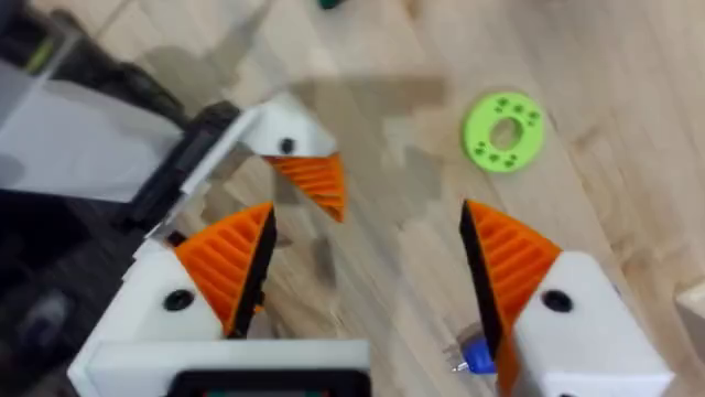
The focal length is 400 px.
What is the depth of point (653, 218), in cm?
49.5
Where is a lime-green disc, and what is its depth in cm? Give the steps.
Pixel: (500, 106)
Endpoints: (463, 132), (542, 132)
Apparent size = 542 - 463 = 79 px
Physical size ≈ 8.7 cm
Depth = focal length × physical size / apparent size = 400 × 8.7 / 79 = 44.1 cm
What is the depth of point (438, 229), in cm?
48.2
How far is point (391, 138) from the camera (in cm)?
44.9
